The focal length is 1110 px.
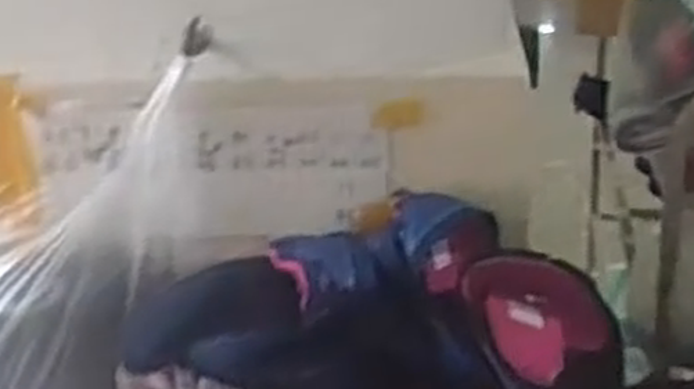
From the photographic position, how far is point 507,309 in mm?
1045

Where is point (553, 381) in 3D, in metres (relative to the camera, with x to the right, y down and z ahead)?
(0.189, 0.172, 0.999)

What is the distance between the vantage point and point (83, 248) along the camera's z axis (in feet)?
3.583

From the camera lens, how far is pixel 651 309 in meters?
1.330

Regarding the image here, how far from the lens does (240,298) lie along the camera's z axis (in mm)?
1046

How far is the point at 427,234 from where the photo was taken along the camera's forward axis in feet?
3.282

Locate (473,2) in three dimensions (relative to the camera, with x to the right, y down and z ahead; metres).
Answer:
(0.124, -0.190, 1.089)

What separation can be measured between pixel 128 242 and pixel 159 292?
5.8 cm

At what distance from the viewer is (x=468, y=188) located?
1.135 metres

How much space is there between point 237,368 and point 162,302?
95 millimetres

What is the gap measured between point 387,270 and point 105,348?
29.9cm

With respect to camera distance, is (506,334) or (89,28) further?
(89,28)

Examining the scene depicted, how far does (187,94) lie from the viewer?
3.528 feet

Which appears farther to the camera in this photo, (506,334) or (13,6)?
(13,6)

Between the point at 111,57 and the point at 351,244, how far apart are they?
0.346 metres

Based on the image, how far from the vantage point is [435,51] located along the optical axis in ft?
3.711

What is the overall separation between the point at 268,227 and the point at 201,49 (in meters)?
0.192

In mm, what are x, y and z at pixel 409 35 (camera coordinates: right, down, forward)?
(64, -164, 1140)

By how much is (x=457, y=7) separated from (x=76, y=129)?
39.9 cm

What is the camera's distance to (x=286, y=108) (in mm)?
1102

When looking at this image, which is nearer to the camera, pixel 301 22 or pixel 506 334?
pixel 506 334
